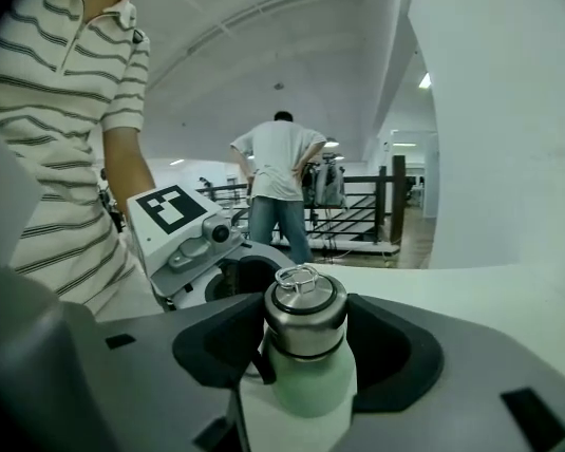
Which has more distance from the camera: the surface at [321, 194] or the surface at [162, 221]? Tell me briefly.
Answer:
The surface at [321, 194], I'd say.
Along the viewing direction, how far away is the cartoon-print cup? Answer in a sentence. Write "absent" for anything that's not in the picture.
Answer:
absent
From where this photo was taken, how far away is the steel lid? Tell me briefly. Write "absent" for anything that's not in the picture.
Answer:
Somewhere near 7.4 centimetres.
